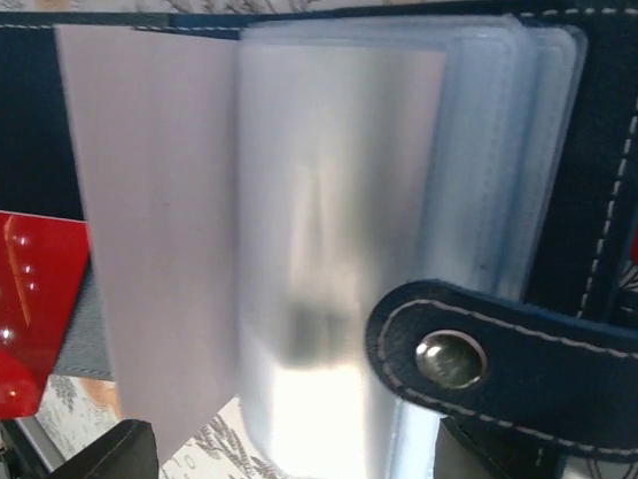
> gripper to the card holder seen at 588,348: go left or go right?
right
